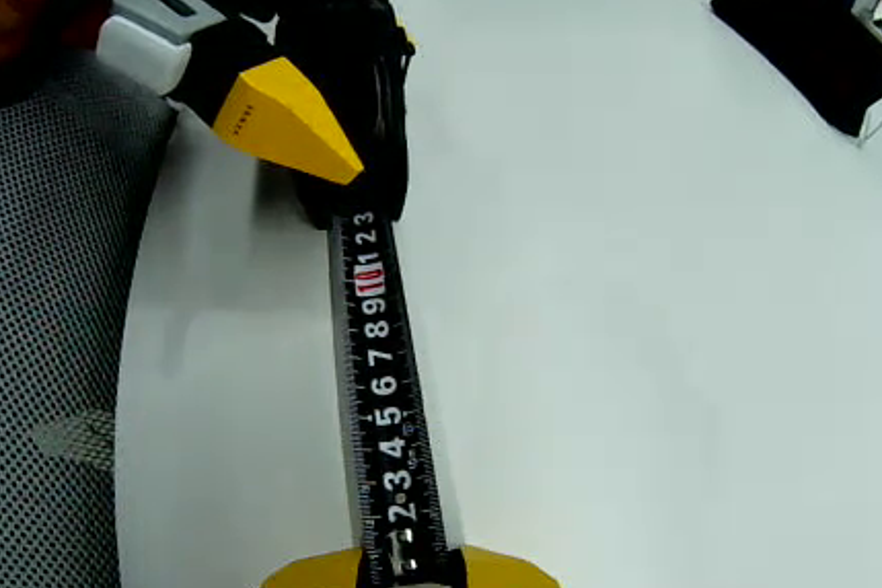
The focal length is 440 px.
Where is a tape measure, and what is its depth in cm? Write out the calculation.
Location: (387, 436)
Opposite edges: (342, 406), (421, 393)
Size in the image = sqrt((421 - 342)^2 + (406 - 393)^2) = 80 px
Actual size ≈ 2.3 cm
Depth = focal length * actual size / size in the image = 440 * 2.3 / 80 = 12.6 cm
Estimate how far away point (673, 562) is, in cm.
12.1
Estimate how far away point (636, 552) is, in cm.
12.4
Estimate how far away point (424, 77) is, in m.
0.22
